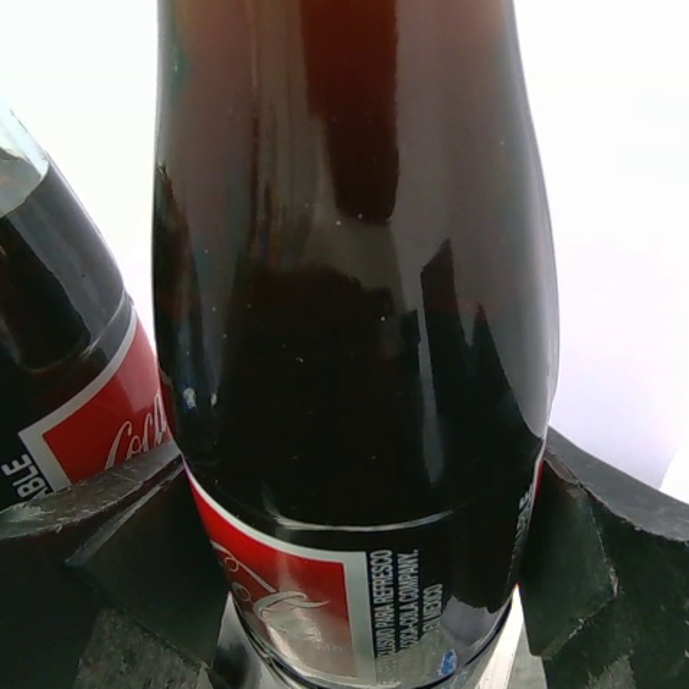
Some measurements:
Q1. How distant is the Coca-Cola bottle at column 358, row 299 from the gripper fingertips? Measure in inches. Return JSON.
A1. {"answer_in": 3.4}

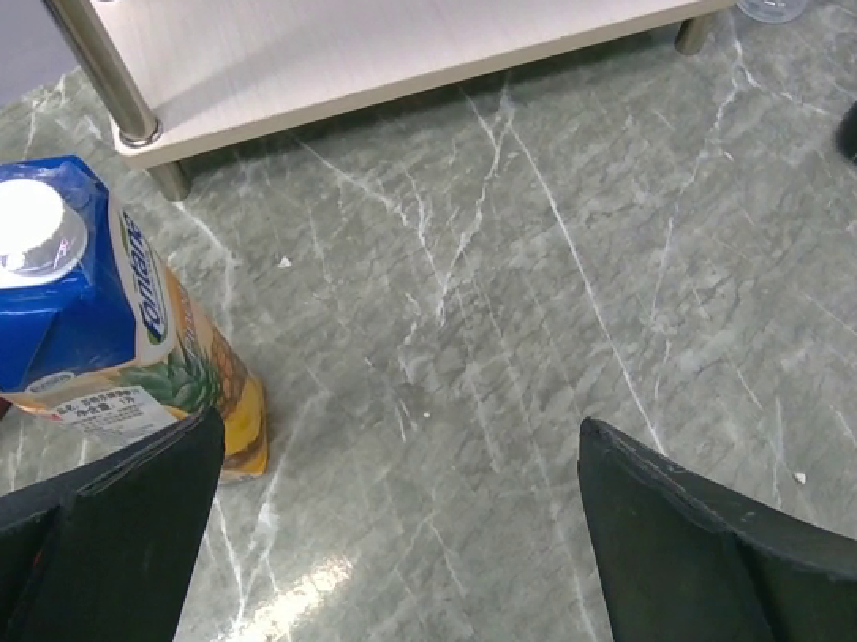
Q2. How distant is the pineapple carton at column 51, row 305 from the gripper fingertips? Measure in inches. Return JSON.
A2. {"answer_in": 5.0}

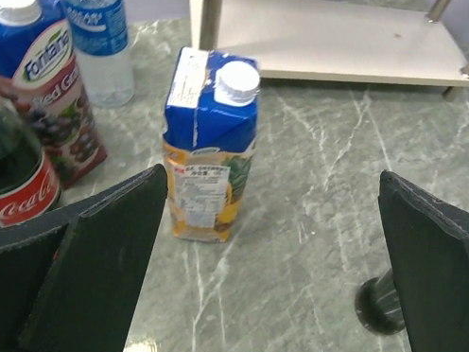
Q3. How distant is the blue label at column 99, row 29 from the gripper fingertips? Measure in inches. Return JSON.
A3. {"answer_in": 14.0}

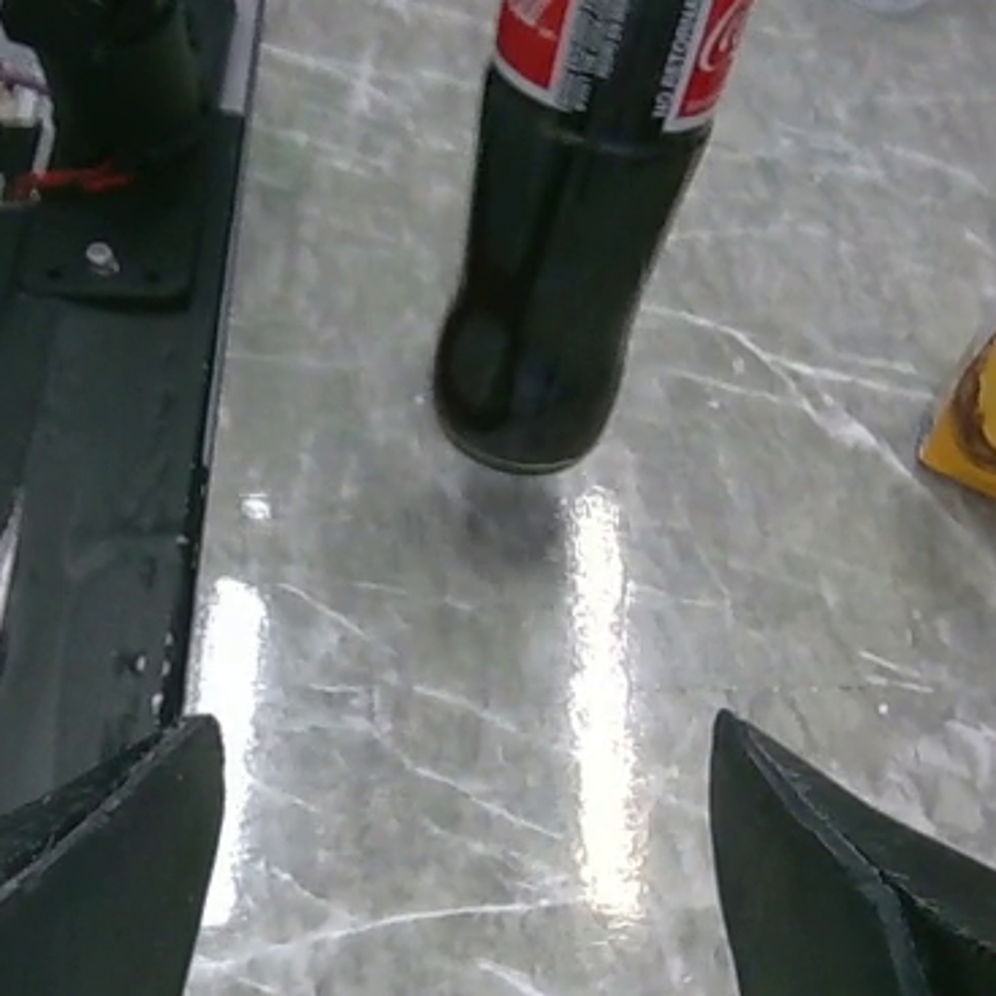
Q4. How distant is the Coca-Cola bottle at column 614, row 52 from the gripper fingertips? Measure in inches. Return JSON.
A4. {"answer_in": 7.5}

